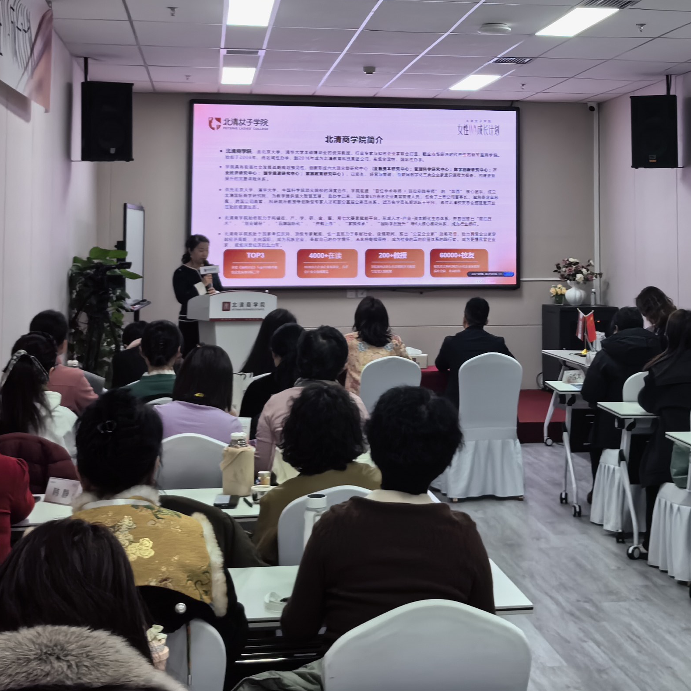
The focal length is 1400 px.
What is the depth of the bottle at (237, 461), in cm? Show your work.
Opposite edges: (237, 433), (237, 496)
True size ~ 21.6 cm
Apparent size = 496 - 433 = 63 px
Distance from the camera = focal length * true size / apparent size = 1400 * 21.6 / 63 = 480.0 cm
